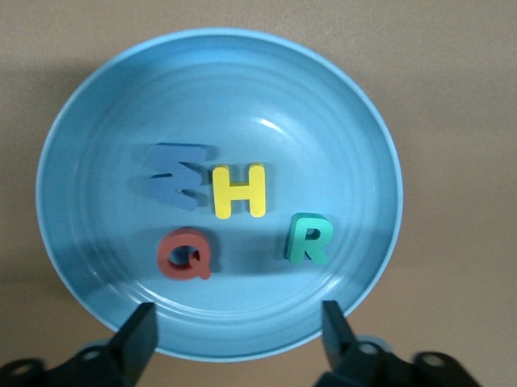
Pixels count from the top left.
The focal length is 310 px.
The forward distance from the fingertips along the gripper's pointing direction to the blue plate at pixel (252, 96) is 15 millimeters.
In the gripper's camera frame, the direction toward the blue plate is up.
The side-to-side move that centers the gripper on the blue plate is 7 millimeters to the right.
